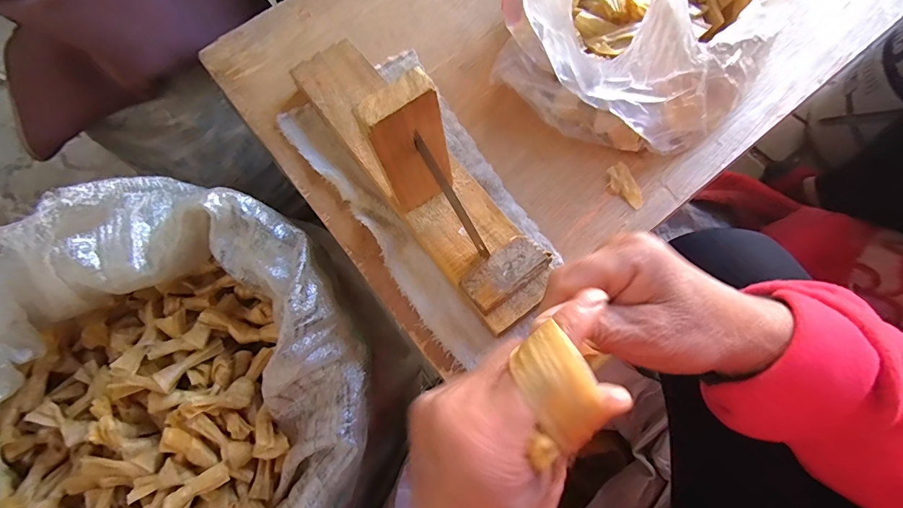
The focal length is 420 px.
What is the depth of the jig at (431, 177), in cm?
27.7
